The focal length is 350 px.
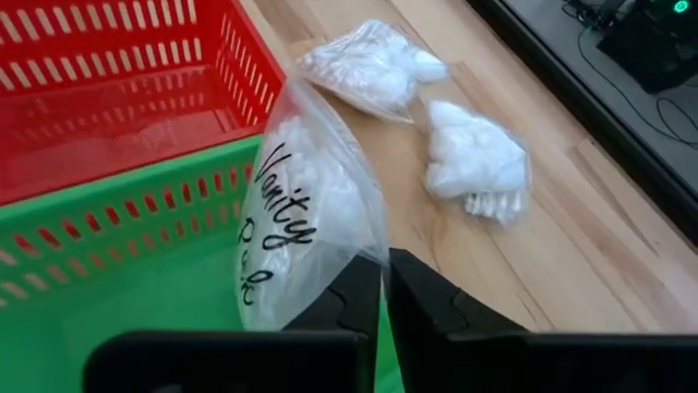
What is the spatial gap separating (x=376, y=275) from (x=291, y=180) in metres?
0.048

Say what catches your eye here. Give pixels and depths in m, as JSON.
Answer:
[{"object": "green tray", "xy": [121, 234], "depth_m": 0.148}]

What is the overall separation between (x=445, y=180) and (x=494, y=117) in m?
0.109

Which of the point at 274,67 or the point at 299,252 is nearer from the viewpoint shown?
the point at 299,252

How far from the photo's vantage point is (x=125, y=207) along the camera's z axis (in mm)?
138

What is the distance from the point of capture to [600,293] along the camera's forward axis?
0.783 feet

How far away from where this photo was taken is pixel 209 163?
146 mm

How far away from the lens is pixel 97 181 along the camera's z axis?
0.420 feet

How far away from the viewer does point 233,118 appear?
22.3 centimetres

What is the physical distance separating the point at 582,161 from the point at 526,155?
0.326 feet

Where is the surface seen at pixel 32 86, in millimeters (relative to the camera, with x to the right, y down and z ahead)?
(-172, -60, 191)

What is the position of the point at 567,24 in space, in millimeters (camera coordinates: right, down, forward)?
(1440, -1143, 2315)

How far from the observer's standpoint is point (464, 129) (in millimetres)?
239

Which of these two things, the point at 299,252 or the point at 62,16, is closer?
the point at 299,252

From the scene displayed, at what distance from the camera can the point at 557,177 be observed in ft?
0.927

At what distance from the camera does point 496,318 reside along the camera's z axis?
0.063 meters

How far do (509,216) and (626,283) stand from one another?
0.105m
